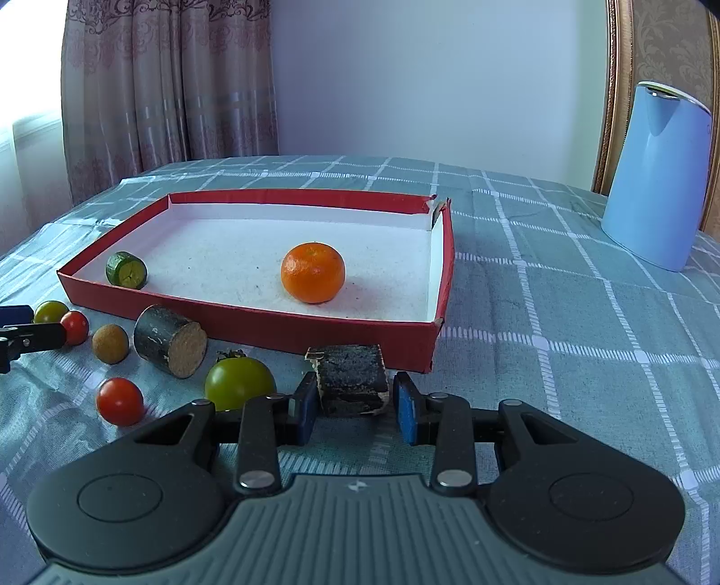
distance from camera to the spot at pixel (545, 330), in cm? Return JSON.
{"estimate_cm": 20.8}

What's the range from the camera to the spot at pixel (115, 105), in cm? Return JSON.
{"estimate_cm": 69.5}

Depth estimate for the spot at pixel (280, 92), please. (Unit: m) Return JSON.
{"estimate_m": 1.171}

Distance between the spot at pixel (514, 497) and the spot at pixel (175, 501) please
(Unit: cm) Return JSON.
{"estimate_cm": 6.0}

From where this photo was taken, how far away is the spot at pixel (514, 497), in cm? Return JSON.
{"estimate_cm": 4.8}

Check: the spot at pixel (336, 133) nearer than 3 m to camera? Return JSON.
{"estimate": true}

